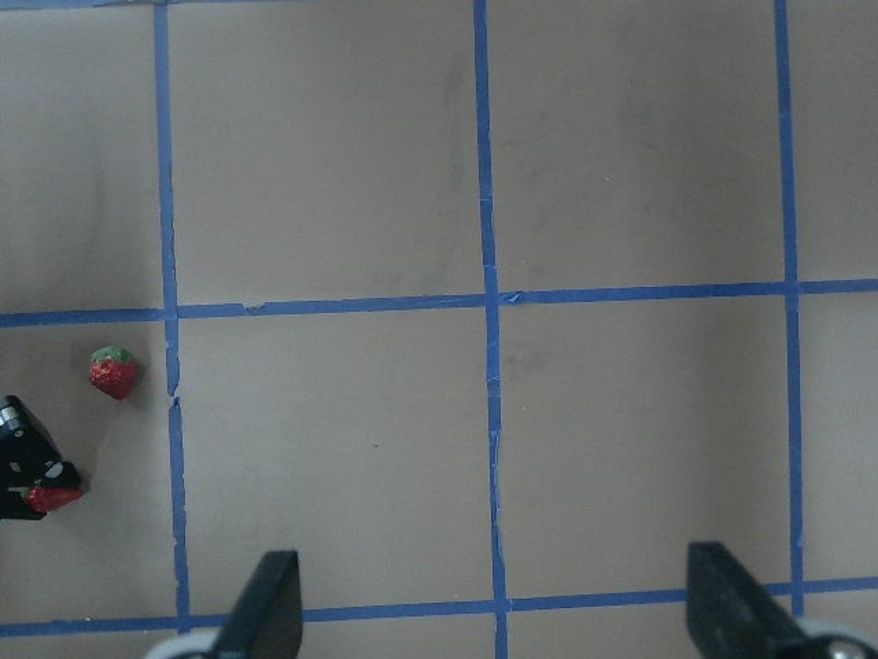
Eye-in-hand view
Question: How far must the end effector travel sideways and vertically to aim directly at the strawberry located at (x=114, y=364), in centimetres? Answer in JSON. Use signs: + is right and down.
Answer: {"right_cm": -24.9, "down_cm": -0.3}

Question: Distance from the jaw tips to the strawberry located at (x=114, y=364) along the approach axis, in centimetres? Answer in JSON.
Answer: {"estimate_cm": 29.5}

